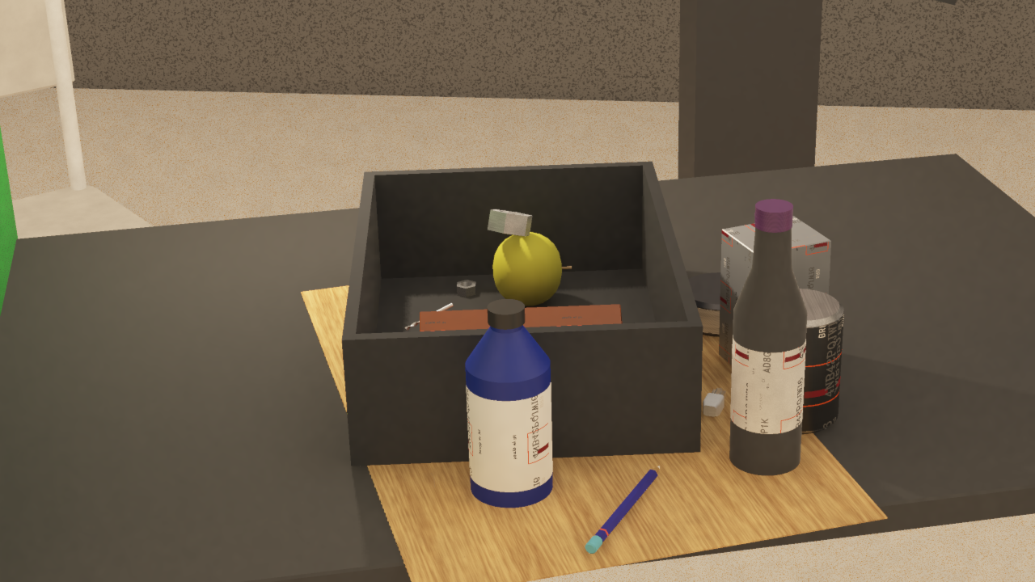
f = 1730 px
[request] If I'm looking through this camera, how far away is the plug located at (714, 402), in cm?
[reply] The depth is 154 centimetres.
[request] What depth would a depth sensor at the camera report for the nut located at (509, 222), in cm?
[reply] It's roughly 171 centimetres from the lens.
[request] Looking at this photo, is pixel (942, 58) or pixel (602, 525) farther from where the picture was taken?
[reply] The farther one is pixel (942, 58).
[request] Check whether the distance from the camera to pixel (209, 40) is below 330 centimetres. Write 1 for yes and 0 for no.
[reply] 0
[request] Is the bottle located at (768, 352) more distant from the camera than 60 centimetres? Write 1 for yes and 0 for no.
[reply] 1
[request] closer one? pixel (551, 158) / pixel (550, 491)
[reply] The nearer one is pixel (550, 491).
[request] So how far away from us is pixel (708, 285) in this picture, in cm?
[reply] Its depth is about 172 centimetres.
